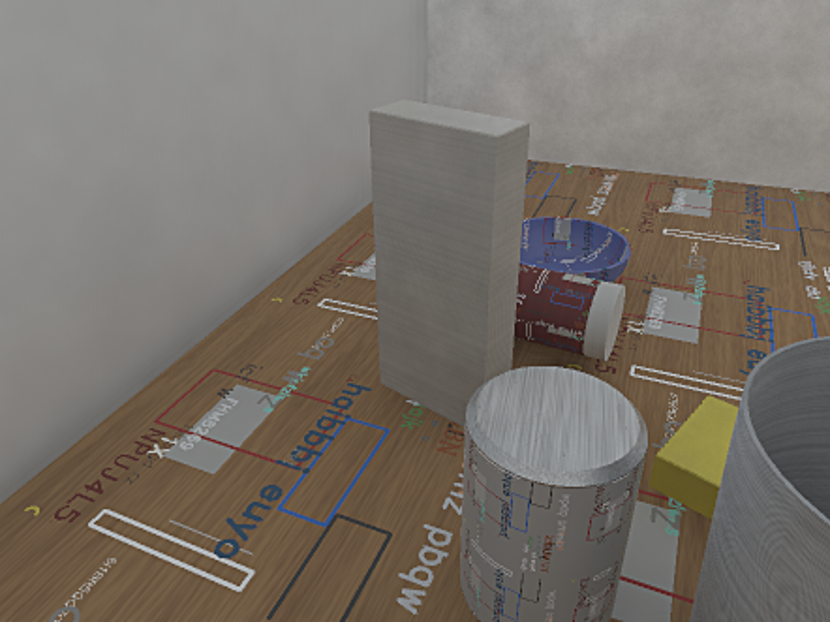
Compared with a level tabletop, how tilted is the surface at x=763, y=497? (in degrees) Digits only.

88

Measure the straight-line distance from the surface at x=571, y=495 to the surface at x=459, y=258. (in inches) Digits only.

6.4

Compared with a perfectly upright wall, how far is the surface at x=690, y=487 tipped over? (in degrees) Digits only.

0

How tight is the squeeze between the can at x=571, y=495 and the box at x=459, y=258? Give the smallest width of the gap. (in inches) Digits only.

2.8

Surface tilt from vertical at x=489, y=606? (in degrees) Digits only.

0

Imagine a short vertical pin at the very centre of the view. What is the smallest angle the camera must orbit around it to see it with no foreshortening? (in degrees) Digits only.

31

